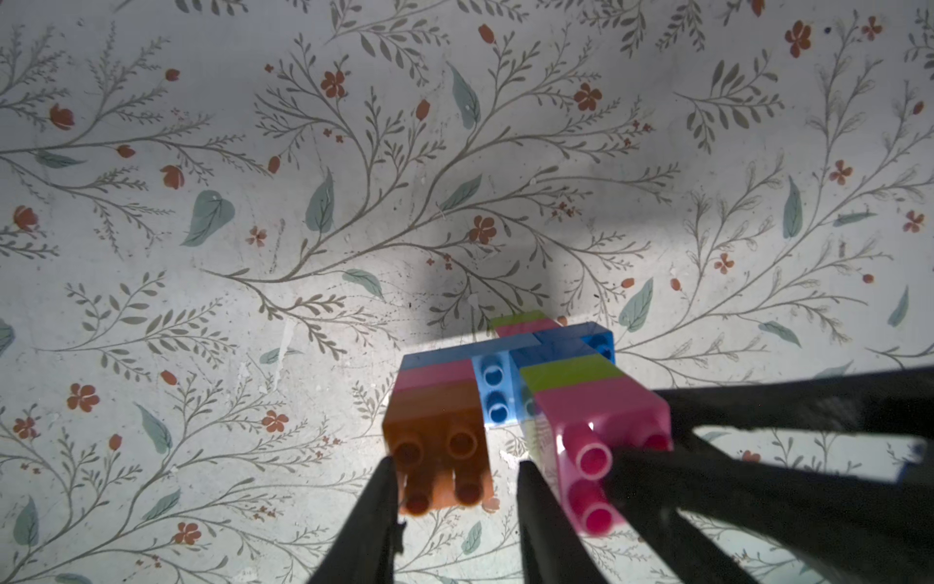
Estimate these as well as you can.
* **in-plane offset from the gripper's centerline to the orange end brick @ (x=440, y=419) (centimeters; positive means right and up):** [-0.8, +1.1]
